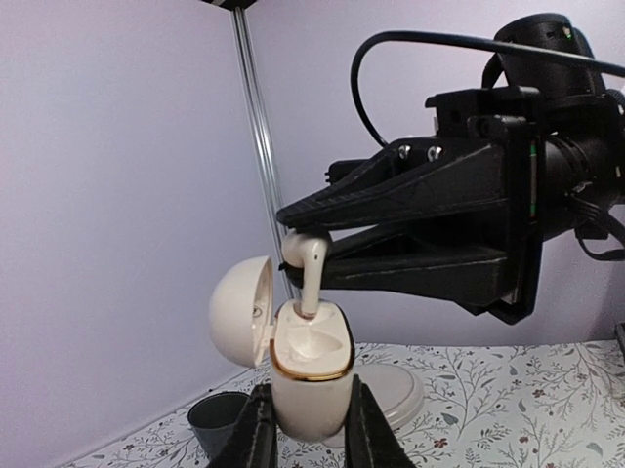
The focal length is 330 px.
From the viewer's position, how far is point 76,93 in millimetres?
480

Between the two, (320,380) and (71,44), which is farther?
(71,44)

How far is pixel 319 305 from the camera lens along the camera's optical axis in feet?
0.36

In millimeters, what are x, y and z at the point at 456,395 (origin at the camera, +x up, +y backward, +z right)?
(-247, -421, 218)

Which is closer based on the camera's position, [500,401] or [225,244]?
[500,401]

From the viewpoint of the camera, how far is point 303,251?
10.8 cm

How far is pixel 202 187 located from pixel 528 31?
2.169ft

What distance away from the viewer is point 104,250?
51.0cm

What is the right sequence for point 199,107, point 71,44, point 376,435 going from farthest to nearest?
point 199,107
point 71,44
point 376,435

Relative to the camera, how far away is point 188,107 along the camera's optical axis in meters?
0.68

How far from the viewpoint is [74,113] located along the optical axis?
0.48 metres

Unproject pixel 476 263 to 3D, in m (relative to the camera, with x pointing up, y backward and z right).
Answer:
(-0.012, -0.106, 0.058)

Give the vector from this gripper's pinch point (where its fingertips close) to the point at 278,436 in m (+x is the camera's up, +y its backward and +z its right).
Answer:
(-0.251, -0.329, -0.046)

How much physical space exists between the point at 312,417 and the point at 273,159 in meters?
0.80

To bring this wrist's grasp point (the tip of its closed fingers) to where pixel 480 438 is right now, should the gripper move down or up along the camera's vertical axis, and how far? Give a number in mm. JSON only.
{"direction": "down", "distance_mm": 203}

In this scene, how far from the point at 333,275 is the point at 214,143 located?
0.69 metres

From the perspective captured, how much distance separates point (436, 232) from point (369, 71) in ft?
1.99

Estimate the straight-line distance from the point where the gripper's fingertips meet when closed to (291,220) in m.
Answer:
0.06

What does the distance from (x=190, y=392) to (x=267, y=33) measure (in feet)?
2.90

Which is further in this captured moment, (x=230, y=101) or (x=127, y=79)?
(x=230, y=101)

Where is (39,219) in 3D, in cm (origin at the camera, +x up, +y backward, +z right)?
(1.6, -42.3, -44.4)

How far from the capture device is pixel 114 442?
1.387ft

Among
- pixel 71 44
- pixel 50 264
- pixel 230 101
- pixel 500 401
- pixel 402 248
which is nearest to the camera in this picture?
pixel 402 248

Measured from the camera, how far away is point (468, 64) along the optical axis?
50.8 cm

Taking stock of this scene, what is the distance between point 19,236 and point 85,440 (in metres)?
0.36

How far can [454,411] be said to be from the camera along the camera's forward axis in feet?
1.26

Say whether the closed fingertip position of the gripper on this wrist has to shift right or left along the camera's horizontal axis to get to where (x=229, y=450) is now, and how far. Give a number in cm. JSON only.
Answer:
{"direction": "left", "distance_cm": 1.8}
